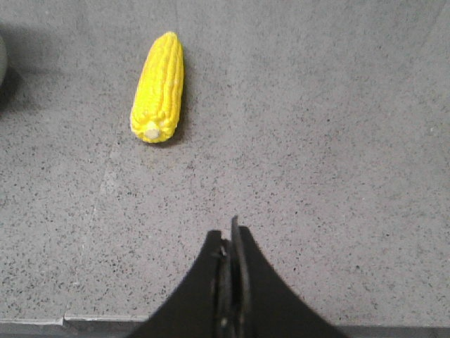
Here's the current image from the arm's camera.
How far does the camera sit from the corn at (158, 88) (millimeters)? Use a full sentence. The corn at (158, 88) sits 352 millimeters from the camera.
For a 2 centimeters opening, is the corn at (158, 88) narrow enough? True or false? False
